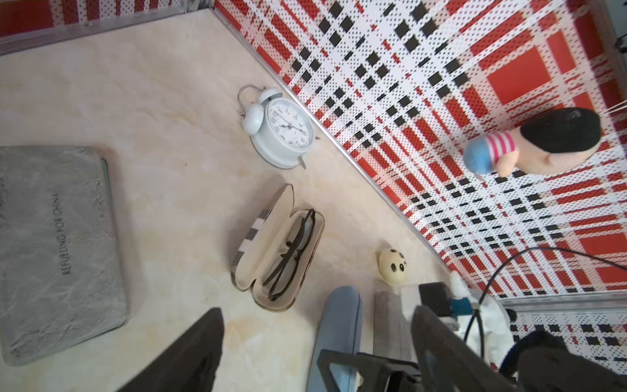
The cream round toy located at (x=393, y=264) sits 409 mm from the gripper's fingertips.
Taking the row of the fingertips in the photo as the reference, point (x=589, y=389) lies below it.
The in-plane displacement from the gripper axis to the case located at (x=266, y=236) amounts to 71 mm left and 106 mm down.
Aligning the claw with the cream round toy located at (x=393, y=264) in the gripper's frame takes 161 mm right and 245 mm down.
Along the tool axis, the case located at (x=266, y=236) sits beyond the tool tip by 195 mm.
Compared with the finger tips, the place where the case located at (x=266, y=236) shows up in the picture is higher.
